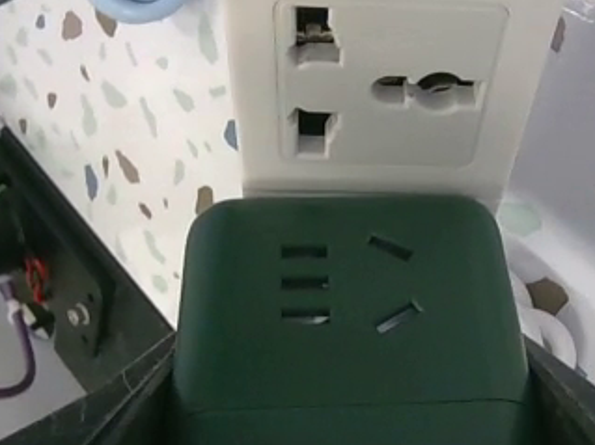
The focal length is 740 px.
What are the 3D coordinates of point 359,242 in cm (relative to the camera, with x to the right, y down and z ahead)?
(1.0, 0.4, 12.2)

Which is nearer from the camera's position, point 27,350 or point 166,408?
point 166,408

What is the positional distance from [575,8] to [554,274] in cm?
7.4

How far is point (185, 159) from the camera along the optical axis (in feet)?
1.085

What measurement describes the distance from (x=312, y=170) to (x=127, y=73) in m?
0.239

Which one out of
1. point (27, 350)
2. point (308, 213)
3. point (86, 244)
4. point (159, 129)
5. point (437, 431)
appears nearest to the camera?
point (437, 431)

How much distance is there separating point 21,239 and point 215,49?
0.741 ft

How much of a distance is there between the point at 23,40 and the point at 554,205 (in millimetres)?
317

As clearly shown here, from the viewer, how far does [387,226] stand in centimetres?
12.3

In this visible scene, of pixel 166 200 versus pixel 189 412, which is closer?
pixel 189 412

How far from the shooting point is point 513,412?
10.6cm

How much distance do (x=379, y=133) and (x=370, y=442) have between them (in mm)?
49

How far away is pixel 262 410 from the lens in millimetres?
107

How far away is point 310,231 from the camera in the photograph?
124mm

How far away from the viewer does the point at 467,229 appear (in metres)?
0.122

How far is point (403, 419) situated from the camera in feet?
0.344

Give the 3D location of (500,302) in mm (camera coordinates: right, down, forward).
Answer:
(33, 13, 116)

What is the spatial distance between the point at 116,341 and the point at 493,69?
1.215ft

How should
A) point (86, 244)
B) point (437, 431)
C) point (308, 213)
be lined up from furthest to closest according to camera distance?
point (86, 244) → point (308, 213) → point (437, 431)

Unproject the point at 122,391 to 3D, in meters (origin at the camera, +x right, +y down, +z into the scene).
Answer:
(-0.026, 0.025, 0.110)

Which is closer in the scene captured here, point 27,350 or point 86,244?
point 86,244

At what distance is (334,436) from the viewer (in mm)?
104

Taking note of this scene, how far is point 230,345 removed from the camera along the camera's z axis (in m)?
0.113
